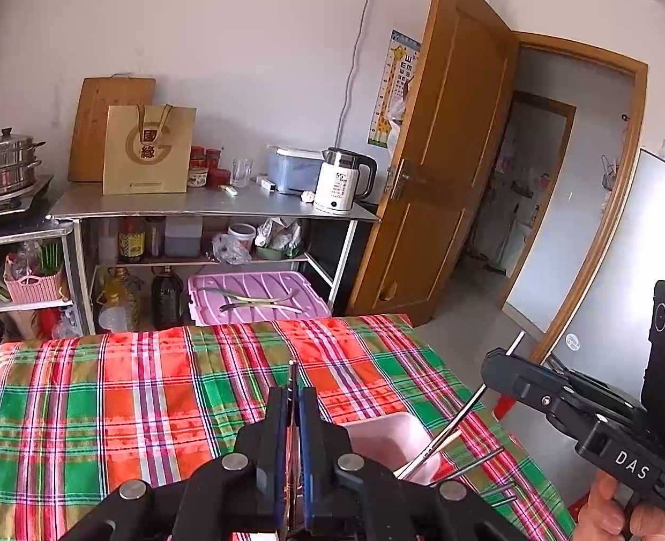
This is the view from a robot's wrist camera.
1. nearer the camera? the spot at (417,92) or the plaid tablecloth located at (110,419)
The plaid tablecloth located at (110,419), it seems.
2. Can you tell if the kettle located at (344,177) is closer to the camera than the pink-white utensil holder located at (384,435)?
nope
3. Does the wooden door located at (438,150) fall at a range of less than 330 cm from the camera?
yep
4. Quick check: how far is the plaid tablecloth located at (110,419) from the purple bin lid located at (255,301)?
It comes to 98.2 cm.
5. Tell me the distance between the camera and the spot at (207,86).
116.4 cm, roughly.
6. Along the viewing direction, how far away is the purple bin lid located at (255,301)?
That's 128.3 cm.
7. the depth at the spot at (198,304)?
Maybe 117.5 cm.
